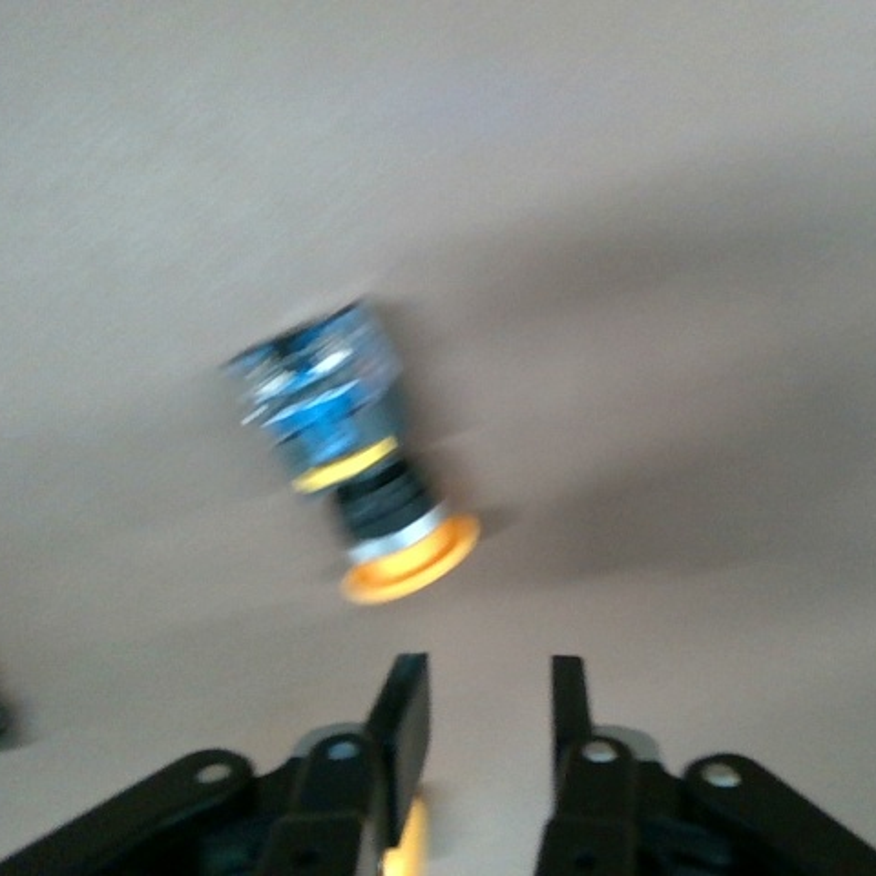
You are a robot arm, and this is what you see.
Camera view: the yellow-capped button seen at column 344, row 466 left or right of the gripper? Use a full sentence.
Aligning the TCP with the yellow-capped button seen at column 344, row 466 requires a shift to the left.
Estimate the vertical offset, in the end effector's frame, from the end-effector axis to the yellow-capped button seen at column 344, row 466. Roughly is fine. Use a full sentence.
In the end effector frame, the vertical misalignment between the approach axis and the yellow-capped button seen at column 344, row 466 is 5 centimetres up.
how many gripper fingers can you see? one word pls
Two
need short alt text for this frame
Blurry wrist-cam view of a gripper near a small part
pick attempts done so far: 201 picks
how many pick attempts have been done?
201 picks
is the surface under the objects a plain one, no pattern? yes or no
Yes, it's plain
